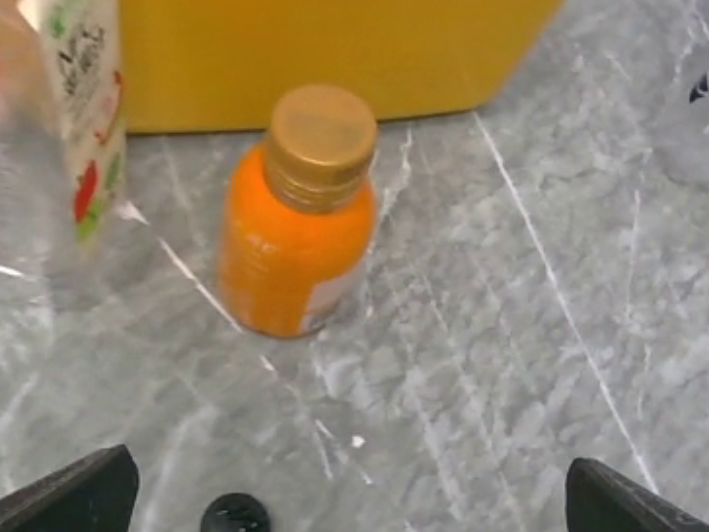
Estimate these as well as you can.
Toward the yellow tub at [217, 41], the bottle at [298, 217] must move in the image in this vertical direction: up.
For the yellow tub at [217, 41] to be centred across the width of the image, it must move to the right.
